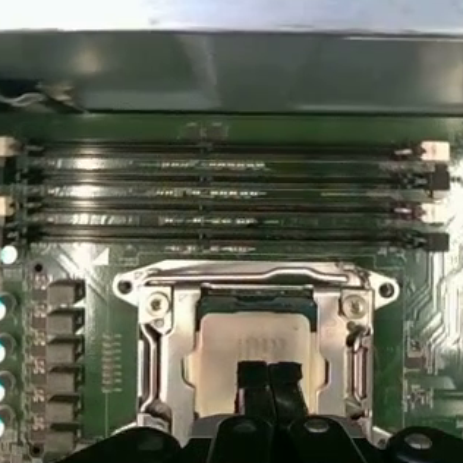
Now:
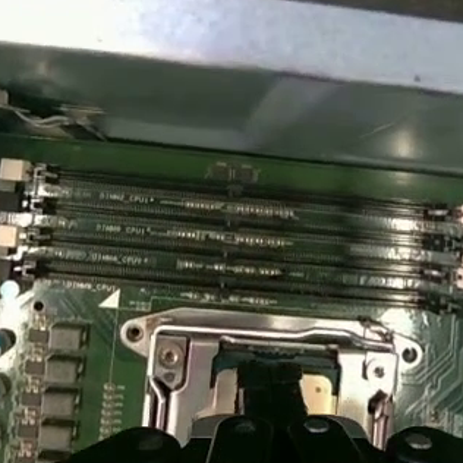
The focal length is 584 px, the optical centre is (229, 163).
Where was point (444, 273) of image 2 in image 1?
[411, 209]
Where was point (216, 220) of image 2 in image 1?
[191, 177]
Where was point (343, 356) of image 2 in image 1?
[320, 295]
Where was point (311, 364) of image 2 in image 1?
[290, 304]
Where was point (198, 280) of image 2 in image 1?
[179, 234]
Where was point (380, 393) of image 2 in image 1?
[358, 327]
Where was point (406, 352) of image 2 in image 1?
[383, 288]
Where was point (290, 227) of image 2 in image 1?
[262, 178]
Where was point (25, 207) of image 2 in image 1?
[15, 179]
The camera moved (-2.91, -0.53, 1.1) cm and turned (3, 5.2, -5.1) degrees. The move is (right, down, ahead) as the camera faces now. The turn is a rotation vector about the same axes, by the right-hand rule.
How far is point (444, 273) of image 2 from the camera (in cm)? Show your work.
Match in image 1: (411, 209)
Lens distortion: small
Corrected for the turn = (411, 209) rotated by (-3, -5.2, 5.1) degrees = (349, 252)
Shift in x = 349 - 444 = -95 px
Pixels from centre = 349 - 229 = 120 px
Depth = (focal length * move right - pixels from centre * move ahead) / shift = (584 * (-2.91) - 120 * 1.1) / (-95) = (-1699.44 - 132) / (-95) = -1831.44 / (-95) = 19.3 cm
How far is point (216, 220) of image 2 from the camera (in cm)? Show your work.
Match in image 1: (191, 177)
Lens distortion: small
Corrected for the turn = (191, 177) rotated by (-3, -5.2, 5.1) degrees = (135, 202)
Shift in x = 135 - 216 = -81 px
Pixels from centre = 135 - 229 = -94 px
Depth = (focal length * move right - pixels from centre * move ahead) / shift = (584 * (-2.91) - (-94) * 1.1) / (-81) = (-1699.44 - (-103.4)) / (-81) = -1596.04 / (-81) = 19.7 cm
